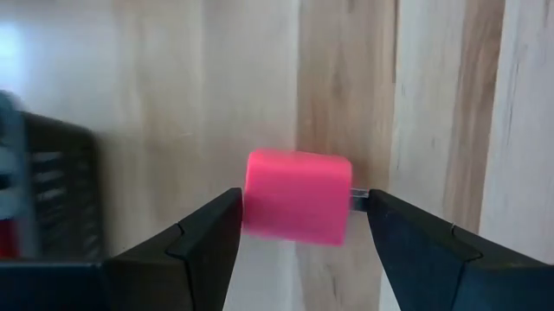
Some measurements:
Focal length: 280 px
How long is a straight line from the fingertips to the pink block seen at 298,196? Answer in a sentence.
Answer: The distance from the fingertips to the pink block seen at 298,196 is 0.5 in.
